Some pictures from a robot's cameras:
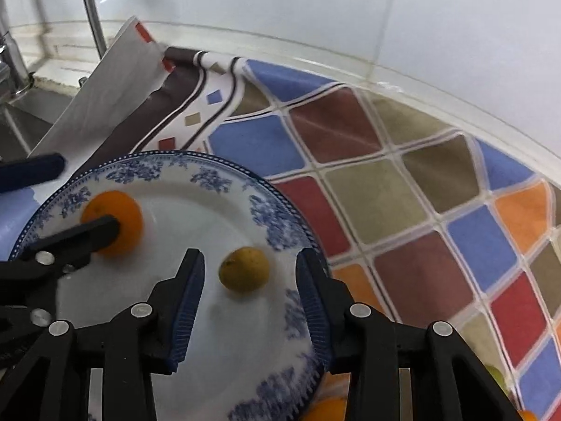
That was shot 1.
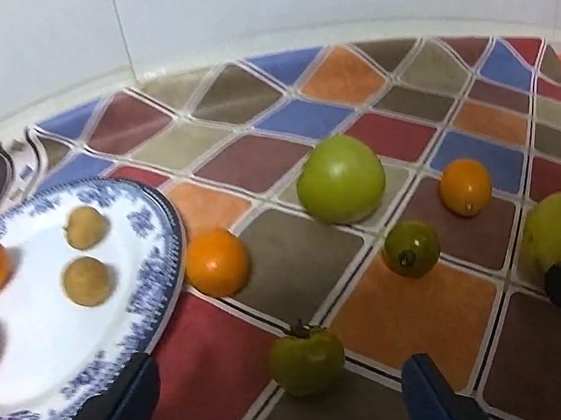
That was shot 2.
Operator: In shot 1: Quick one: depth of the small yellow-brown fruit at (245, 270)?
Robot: The camera is 14.9 cm from the small yellow-brown fruit at (245, 270).
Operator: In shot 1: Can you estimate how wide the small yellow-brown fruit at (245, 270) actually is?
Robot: About 2.9 cm across.
